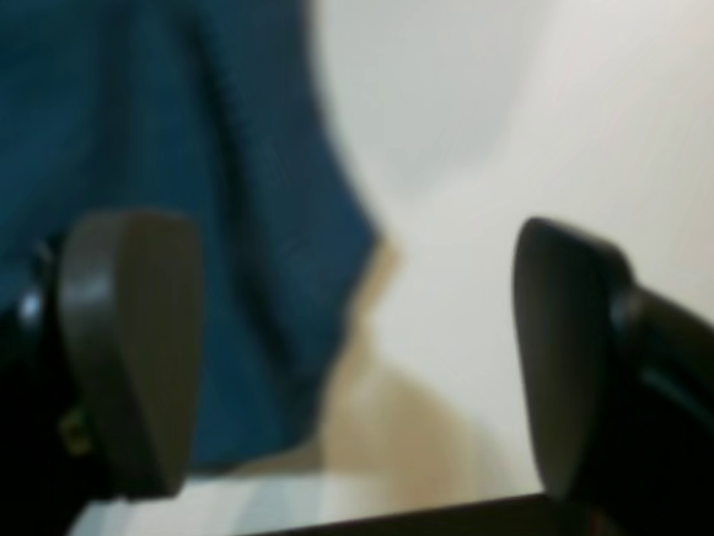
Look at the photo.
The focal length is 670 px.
distance from camera to the surface at <483, 444> in inches?

about 7.6 inches

Looking at this photo, what's the depth of the surface at <479, 160> in inches?

about 7.4 inches

Looking at this photo, what's the depth of the surface at <298, 507> in inches?

about 6.9 inches

Who's closer to the camera, the surface at <65, 64> or the surface at <575, 347>?

the surface at <575, 347>

The surface at <65, 64> from the surface at <108, 513>, distance in inches?

about 4.1 inches

Could you work out the distance between the surface at <298, 507> and the surface at <151, 402> in inches?

about 4.0 inches

